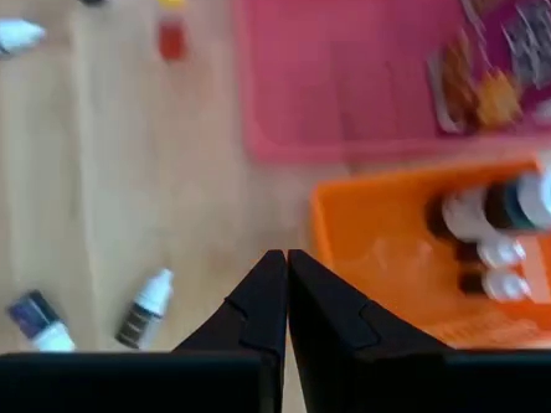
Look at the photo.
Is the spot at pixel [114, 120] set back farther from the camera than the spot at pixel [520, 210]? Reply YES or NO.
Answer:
YES
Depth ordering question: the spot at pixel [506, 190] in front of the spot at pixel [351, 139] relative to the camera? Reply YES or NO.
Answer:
YES
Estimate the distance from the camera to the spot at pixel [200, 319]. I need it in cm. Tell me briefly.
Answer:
25.4 cm.
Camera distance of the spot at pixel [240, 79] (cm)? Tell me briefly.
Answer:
28.2 cm or so.
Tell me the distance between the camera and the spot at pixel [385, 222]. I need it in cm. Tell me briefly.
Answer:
Depth: 28.9 cm.
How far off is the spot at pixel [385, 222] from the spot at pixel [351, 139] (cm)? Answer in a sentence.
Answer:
That's roughly 6.4 cm.
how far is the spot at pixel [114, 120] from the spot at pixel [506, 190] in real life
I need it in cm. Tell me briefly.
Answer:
~23.7 cm
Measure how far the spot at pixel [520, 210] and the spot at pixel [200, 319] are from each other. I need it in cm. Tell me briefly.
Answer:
Close to 19.3 cm.
